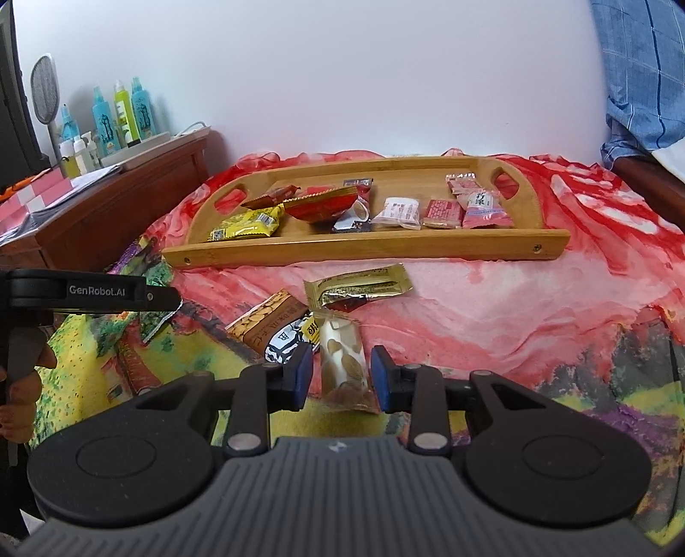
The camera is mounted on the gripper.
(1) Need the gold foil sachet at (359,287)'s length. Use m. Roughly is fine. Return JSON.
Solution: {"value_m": 0.08}
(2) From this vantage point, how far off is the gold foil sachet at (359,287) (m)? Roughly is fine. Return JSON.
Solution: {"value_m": 0.23}
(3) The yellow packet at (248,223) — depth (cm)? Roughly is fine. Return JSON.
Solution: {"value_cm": 31}
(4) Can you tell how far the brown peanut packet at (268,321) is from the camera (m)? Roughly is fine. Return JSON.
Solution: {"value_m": 0.22}
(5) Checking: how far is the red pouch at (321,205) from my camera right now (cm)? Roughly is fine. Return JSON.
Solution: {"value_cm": 28}
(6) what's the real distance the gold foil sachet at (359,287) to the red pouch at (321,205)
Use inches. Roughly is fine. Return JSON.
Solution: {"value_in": 3}
